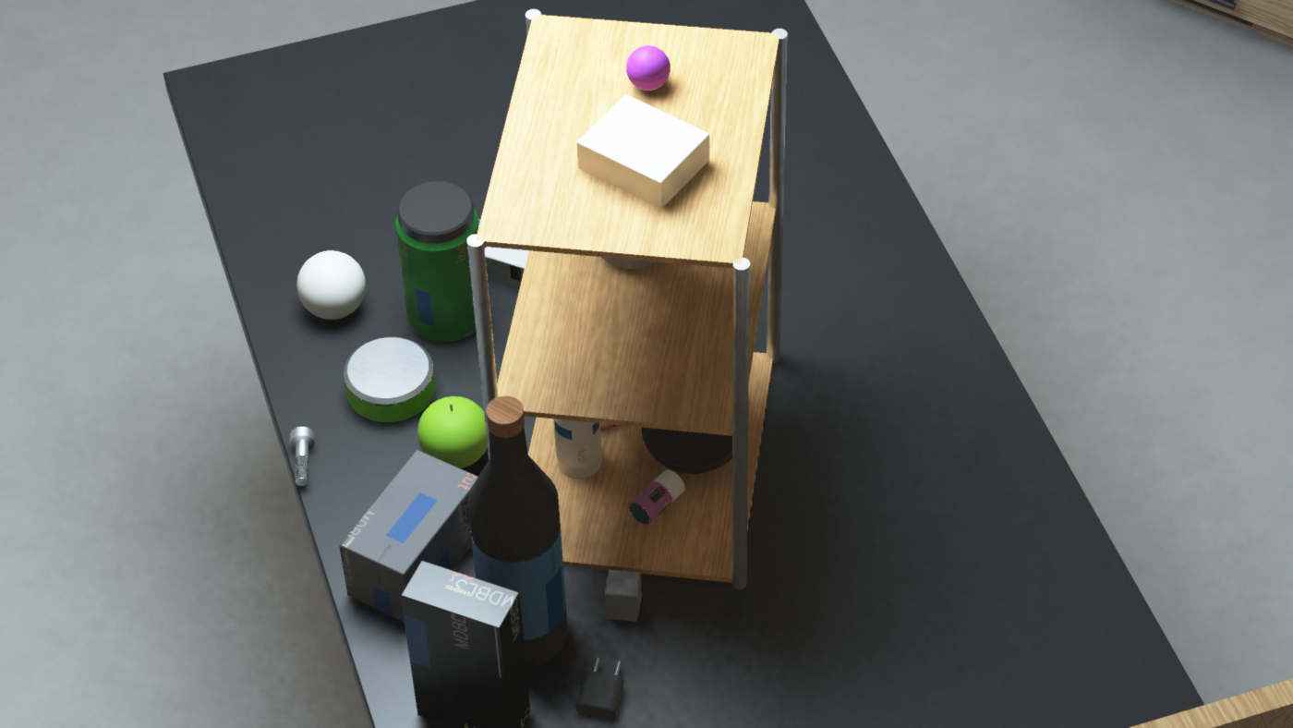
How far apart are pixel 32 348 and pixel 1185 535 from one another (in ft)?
5.092

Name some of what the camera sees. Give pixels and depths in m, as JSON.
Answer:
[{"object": "battery", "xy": [657, 497], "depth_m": 2.517}, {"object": "ball", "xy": [647, 67], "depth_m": 2.289}]

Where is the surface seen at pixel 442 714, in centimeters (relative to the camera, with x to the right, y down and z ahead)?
(-17.5, 30.1, 238.2)

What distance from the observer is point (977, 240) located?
3.857 metres

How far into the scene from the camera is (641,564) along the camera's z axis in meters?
2.497

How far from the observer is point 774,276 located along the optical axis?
257.4cm

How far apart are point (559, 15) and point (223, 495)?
0.911 meters

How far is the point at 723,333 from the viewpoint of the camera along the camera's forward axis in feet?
7.900

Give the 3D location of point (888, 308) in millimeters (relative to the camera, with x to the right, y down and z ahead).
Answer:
(237, -55, 2710)

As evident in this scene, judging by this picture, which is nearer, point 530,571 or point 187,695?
point 530,571

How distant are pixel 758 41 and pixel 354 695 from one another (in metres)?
1.297

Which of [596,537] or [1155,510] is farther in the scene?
[1155,510]

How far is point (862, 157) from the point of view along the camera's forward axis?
9.354 ft

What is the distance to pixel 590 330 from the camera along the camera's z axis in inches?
95.01

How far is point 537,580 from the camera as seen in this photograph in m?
2.346

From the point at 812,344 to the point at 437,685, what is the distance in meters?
0.554

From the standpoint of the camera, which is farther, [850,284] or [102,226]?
[102,226]

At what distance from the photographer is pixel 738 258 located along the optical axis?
86.03 inches
